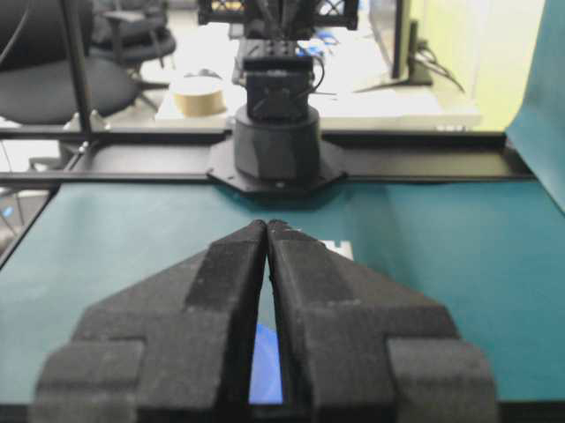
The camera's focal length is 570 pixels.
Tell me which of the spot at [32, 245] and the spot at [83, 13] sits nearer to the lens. The spot at [32, 245].
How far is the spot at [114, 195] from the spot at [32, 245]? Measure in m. 0.145 metres.
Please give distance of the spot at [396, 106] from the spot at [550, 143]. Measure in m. 0.408 metres.
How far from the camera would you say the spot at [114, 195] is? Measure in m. 0.793 metres.
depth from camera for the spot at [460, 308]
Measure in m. 0.594 metres.
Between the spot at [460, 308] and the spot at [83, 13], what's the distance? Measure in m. 2.014 metres.
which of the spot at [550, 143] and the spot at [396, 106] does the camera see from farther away The spot at [396, 106].
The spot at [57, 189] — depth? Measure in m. 0.816 metres.
